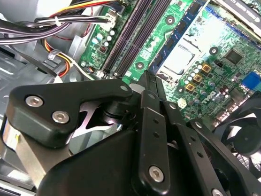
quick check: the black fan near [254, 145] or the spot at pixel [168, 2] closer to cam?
The black fan near [254, 145]

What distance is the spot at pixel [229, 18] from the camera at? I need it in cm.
~16.9 centimeters

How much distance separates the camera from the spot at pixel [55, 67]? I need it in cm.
~24.8 centimeters

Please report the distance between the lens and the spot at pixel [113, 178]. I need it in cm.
~6.4 centimeters

